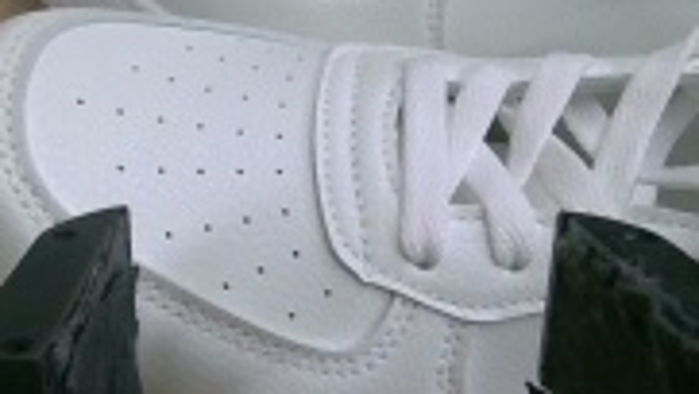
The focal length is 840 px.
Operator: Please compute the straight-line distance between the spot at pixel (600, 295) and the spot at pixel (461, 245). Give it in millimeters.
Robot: Roughly 59 mm.
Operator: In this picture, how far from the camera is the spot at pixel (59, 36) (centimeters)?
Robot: I'd say 15.7 cm.
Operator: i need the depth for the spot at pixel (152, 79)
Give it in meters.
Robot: 0.158 m.
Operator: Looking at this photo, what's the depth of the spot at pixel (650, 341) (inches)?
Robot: About 3.3 in from the camera.
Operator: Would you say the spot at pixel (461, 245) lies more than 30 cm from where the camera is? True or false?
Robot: False.
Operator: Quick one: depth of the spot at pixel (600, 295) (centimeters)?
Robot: It's 9.5 cm away.
